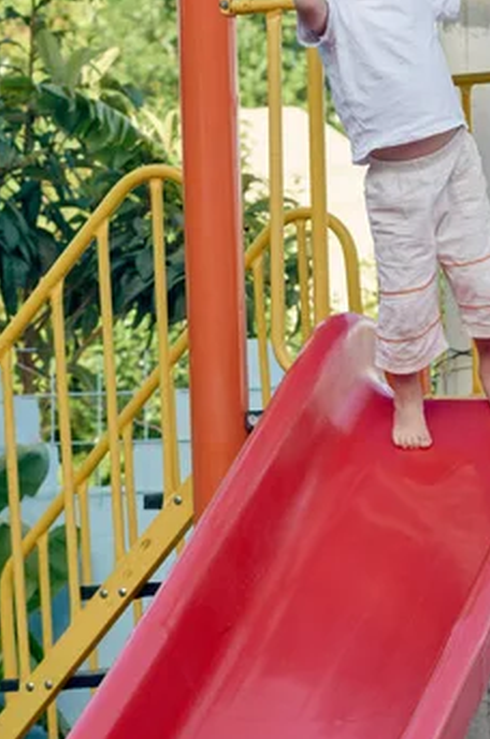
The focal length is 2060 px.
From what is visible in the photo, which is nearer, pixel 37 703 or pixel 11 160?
pixel 37 703

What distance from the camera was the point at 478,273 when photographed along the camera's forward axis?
486 centimetres

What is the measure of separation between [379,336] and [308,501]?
0.43 m

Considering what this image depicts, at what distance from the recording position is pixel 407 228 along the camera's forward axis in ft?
15.7

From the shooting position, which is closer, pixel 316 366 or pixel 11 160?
pixel 316 366

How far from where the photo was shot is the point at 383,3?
4.73m

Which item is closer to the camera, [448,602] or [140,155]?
[448,602]

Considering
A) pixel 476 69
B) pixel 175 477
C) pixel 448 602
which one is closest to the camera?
pixel 448 602

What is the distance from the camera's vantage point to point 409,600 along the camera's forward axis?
14.8 feet

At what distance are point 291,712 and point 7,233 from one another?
5559mm

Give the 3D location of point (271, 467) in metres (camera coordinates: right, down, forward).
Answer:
(0.06, 0.23, 4.76)

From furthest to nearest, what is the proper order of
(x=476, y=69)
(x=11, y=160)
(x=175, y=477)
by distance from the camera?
1. (x=11, y=160)
2. (x=476, y=69)
3. (x=175, y=477)

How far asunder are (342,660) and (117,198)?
1575 mm

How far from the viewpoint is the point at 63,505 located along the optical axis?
572cm

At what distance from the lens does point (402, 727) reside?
4.22 meters

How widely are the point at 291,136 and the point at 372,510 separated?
1435 cm

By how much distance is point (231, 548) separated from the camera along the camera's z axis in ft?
15.0

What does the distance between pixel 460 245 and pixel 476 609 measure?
1.16 m

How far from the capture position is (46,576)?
558cm

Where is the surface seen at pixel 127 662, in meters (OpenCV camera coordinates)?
(-0.24, 0.60, 4.25)

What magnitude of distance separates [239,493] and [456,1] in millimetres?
1270

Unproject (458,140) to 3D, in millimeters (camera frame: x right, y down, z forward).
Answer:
(503, -538, 4840)

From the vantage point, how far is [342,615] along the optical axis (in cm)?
450
